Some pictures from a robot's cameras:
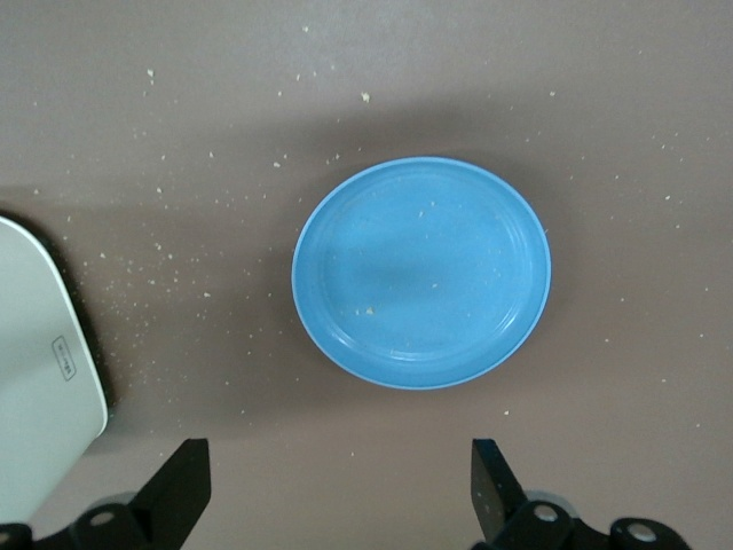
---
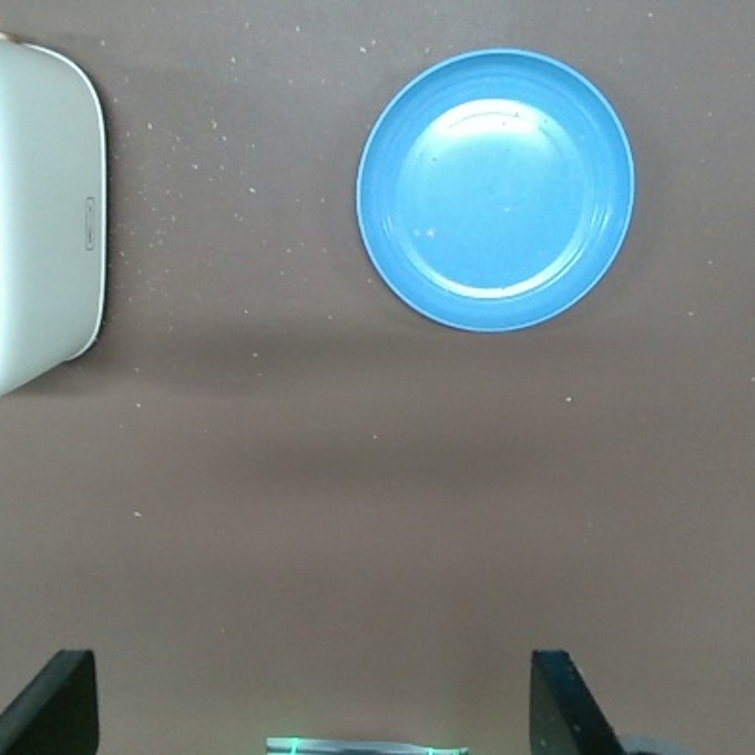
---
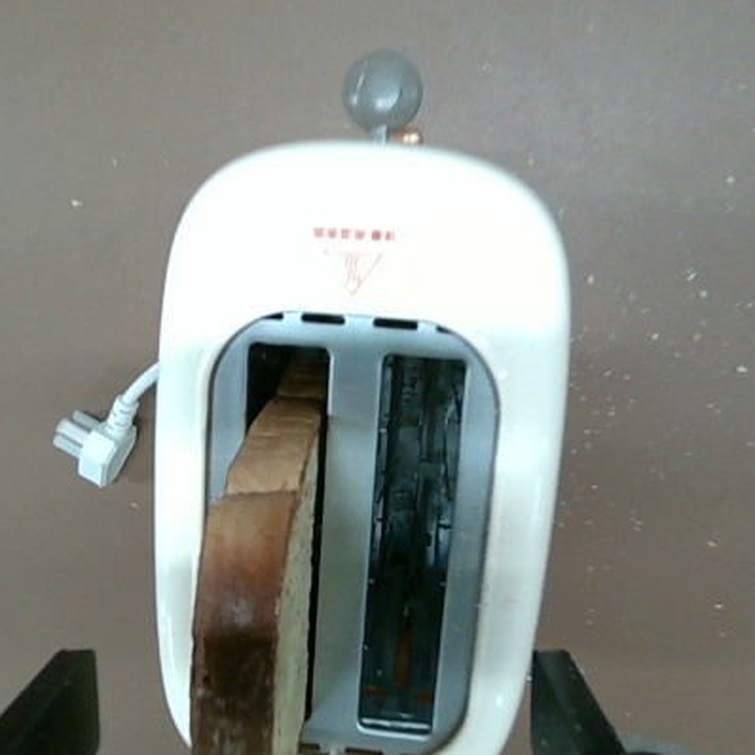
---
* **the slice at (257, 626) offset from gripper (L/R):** Left: 1.3 cm
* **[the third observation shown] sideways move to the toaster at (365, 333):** Right: 1.1 cm
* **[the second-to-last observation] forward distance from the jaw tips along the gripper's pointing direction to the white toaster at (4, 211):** 26.5 cm
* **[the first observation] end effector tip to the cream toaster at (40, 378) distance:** 28.9 cm
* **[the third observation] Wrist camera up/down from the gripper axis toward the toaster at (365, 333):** Up
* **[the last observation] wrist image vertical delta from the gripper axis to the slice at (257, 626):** Up: 1.0 cm
